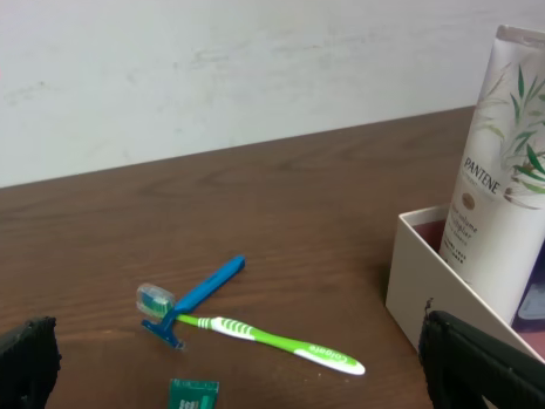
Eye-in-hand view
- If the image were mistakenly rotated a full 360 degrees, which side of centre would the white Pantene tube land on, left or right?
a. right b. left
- a
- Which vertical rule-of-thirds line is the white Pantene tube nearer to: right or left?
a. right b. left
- a
